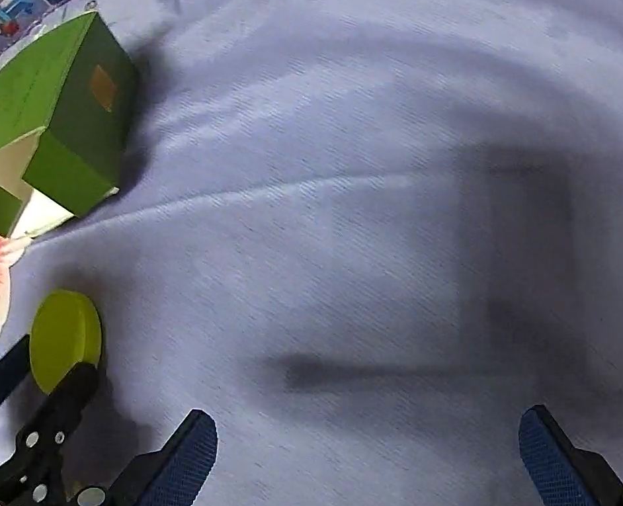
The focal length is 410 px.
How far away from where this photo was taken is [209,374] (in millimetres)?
160

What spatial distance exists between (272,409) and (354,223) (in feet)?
0.261

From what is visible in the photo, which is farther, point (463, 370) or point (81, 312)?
point (81, 312)

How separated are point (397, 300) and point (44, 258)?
21.3cm

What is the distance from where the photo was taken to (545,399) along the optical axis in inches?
4.66

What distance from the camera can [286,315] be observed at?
0.158 metres

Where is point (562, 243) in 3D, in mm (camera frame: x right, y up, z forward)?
(93, 6, 132)

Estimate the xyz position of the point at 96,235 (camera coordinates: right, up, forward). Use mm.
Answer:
(-120, 13, 204)

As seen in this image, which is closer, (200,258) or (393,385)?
(393,385)

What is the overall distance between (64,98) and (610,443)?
0.878 ft

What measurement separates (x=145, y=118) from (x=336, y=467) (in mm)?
205

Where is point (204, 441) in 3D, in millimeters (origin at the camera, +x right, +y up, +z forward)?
(-31, -51, 102)

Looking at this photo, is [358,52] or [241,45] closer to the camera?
[358,52]

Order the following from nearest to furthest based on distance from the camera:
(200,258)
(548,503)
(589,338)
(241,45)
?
1. (548,503)
2. (589,338)
3. (200,258)
4. (241,45)

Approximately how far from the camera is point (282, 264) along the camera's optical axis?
165 millimetres

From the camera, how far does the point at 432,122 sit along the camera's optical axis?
162mm

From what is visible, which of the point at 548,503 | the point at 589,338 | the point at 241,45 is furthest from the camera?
the point at 241,45

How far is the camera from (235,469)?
14.5 centimetres

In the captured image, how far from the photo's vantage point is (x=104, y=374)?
6.98 inches

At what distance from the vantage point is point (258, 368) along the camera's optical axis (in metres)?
0.155

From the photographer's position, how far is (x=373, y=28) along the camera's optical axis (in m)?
0.183

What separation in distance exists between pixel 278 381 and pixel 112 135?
0.154 meters

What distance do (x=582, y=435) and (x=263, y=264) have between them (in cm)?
14.1
